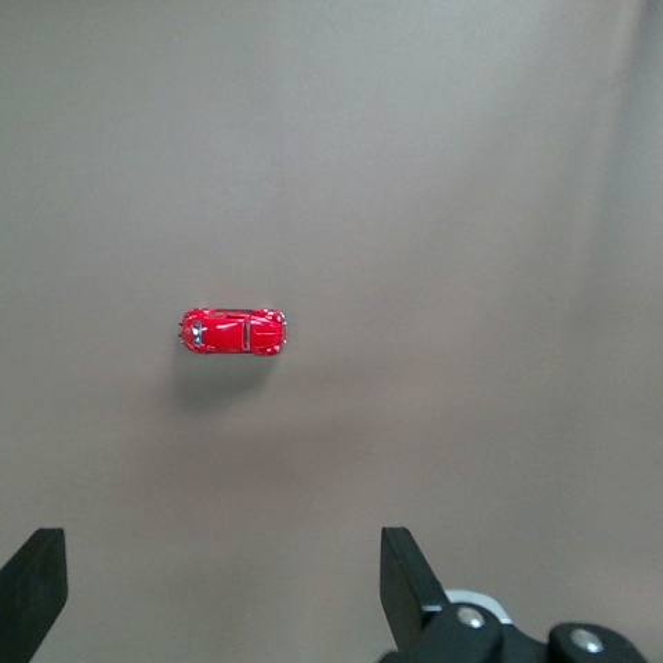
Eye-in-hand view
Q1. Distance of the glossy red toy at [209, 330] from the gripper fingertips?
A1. About 38.3 centimetres from the glossy red toy at [209, 330].

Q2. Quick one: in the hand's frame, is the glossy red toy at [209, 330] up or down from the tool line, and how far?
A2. In the tool frame, the vertical correction needed to align with the glossy red toy at [209, 330] is 3.6 centimetres up.

